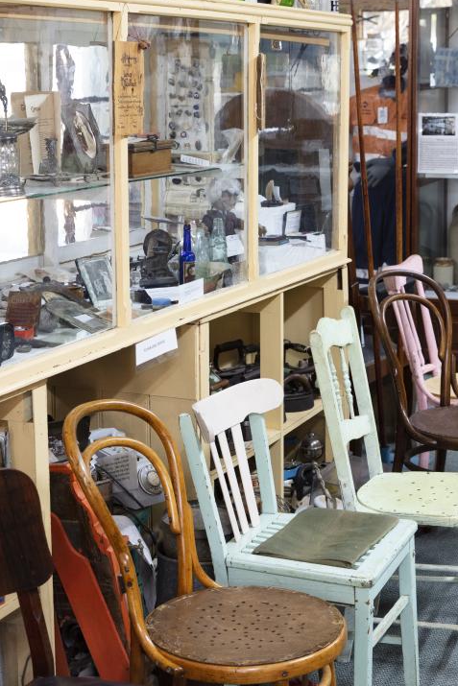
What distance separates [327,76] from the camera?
12.8 feet

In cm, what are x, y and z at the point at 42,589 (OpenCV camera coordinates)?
(-41, 55, 244)

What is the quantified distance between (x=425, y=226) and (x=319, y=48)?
2.53m

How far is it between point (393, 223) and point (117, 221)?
142 inches

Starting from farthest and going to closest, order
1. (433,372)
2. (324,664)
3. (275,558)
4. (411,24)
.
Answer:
(411,24), (433,372), (275,558), (324,664)

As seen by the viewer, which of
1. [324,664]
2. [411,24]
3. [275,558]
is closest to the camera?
[324,664]

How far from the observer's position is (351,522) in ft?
9.04

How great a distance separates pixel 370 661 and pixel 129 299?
40.4 inches

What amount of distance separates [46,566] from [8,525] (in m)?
0.13

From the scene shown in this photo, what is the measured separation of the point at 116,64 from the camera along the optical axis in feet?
8.20

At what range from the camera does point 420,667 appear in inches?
120

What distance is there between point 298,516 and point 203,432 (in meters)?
0.41

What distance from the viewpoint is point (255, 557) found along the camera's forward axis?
2568 mm

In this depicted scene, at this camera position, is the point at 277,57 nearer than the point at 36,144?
No

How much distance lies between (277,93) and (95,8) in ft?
4.05

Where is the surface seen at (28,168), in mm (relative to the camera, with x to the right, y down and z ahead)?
(-453, -395, 2431)

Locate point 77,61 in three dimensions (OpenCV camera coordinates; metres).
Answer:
(-0.35, -0.65, 2.46)

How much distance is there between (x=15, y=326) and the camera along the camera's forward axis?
2.44 meters

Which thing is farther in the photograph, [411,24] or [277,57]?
[411,24]

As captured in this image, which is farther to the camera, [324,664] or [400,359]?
[400,359]

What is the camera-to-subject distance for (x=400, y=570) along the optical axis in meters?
2.79

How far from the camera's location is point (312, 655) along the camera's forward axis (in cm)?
211

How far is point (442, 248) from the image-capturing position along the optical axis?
20.4 ft
